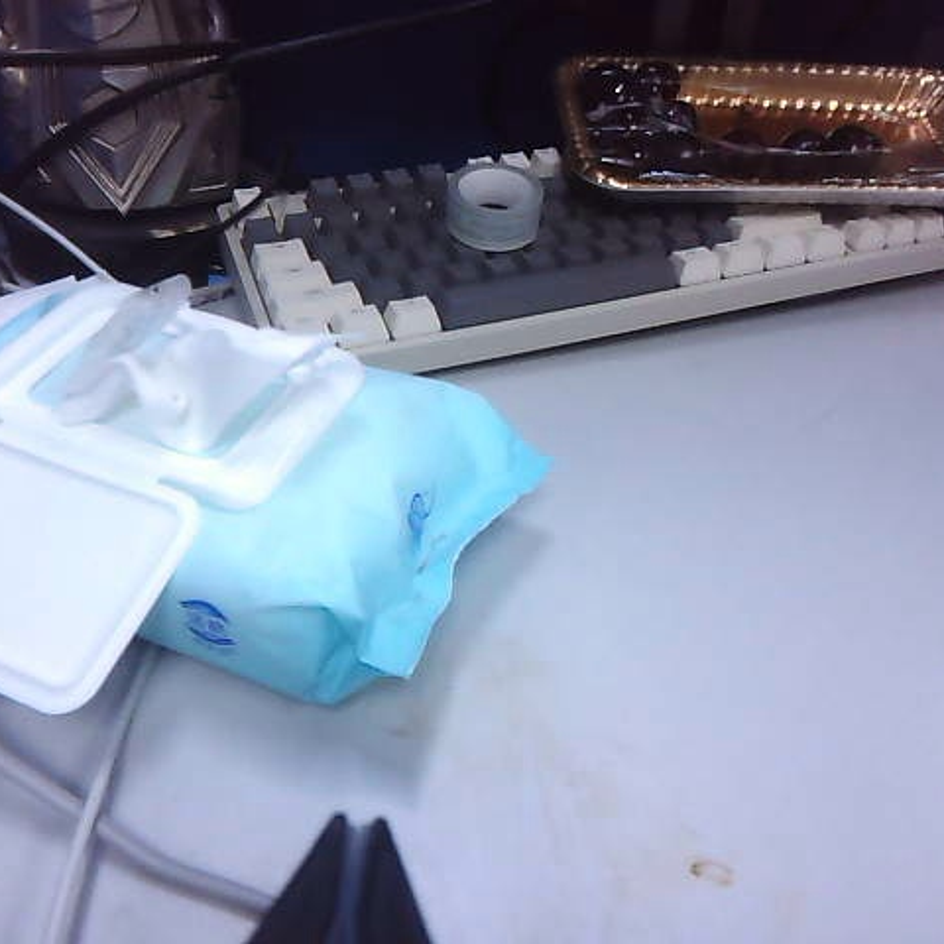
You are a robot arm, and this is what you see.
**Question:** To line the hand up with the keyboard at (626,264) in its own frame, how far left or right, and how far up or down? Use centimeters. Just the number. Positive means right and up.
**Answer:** 9.2, -4.0

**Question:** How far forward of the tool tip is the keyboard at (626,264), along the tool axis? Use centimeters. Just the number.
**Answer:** 35.9

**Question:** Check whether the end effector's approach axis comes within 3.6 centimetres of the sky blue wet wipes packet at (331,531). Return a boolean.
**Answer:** false

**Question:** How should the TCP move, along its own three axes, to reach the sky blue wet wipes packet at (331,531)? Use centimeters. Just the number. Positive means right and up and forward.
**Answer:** -2.4, -5.5, 14.4

